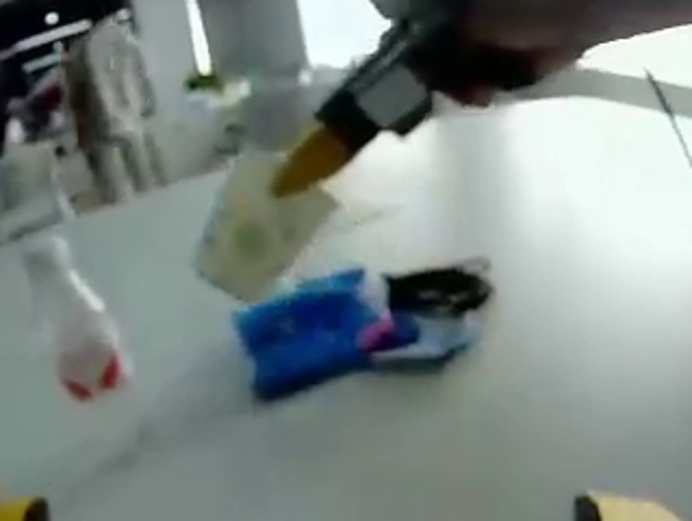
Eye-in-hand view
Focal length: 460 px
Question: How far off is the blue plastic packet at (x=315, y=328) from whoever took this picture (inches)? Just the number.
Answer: 15.4

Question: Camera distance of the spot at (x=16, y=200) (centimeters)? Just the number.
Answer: 198.8

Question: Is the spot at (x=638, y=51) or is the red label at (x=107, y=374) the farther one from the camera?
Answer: spot at (x=638, y=51)

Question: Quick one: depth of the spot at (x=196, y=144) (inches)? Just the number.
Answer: 116.0

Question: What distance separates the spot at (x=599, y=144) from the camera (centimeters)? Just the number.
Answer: 103.5

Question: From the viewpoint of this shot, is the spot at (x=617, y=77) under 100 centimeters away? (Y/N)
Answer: N.

